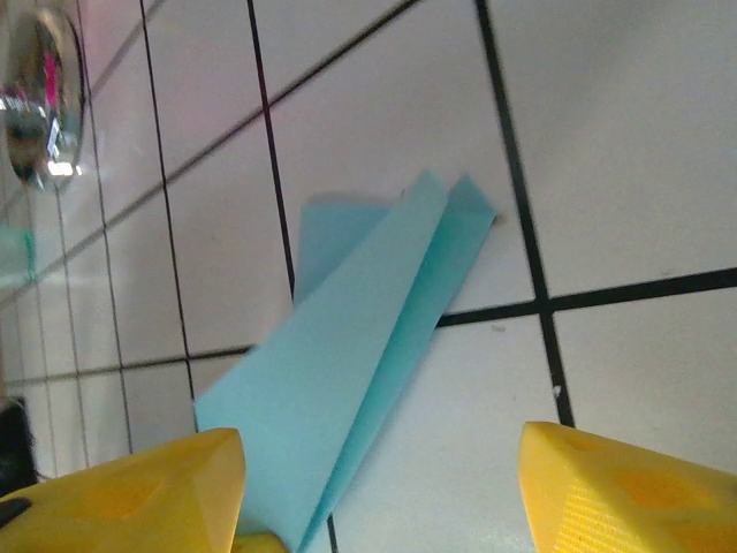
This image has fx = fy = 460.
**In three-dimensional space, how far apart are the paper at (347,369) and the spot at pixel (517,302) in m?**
About 0.065 metres

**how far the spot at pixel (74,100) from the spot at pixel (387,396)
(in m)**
About 0.340 metres

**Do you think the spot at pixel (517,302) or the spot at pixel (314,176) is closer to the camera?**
The spot at pixel (517,302)

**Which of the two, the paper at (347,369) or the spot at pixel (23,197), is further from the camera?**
The spot at pixel (23,197)

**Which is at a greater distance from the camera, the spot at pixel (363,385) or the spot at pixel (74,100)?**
The spot at pixel (74,100)

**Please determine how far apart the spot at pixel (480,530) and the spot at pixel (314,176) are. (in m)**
About 0.132 metres

